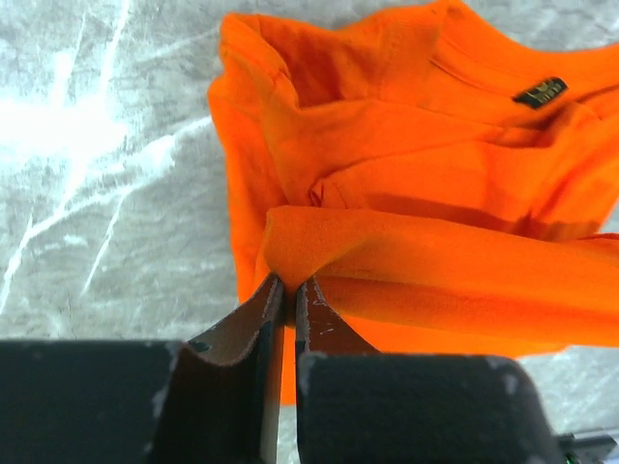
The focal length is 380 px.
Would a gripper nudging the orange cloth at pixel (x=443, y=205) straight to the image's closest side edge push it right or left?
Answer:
right
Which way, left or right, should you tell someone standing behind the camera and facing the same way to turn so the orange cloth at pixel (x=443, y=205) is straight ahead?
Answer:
right
